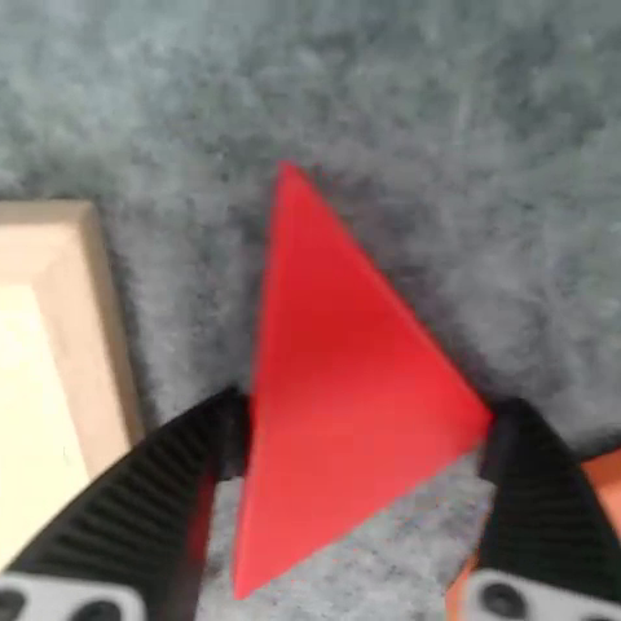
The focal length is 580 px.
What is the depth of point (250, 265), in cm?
9.8
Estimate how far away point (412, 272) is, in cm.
9.9
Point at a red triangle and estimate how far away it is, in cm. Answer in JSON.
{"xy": [364, 410], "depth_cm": 11.0}
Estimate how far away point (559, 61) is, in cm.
8.1
